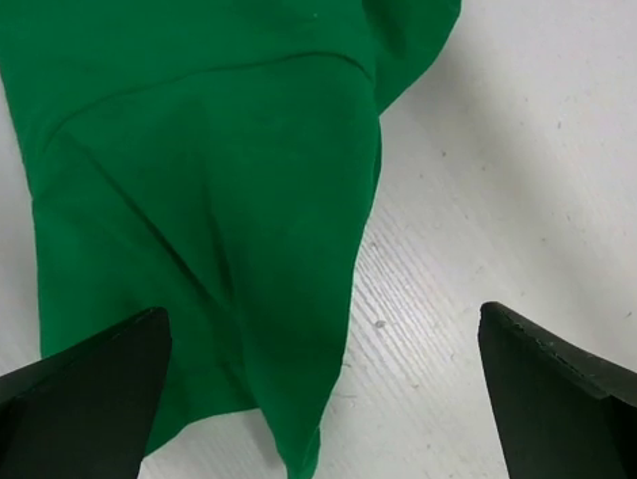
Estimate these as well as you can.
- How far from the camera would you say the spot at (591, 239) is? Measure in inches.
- 10.1 inches
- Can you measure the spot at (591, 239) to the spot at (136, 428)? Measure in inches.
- 8.9 inches
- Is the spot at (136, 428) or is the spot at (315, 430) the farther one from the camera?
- the spot at (315, 430)
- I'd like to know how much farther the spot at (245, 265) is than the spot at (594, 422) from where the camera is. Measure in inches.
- 3.7 inches
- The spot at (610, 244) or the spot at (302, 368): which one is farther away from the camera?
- the spot at (610, 244)
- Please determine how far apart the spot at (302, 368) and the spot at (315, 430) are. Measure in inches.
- 1.1 inches
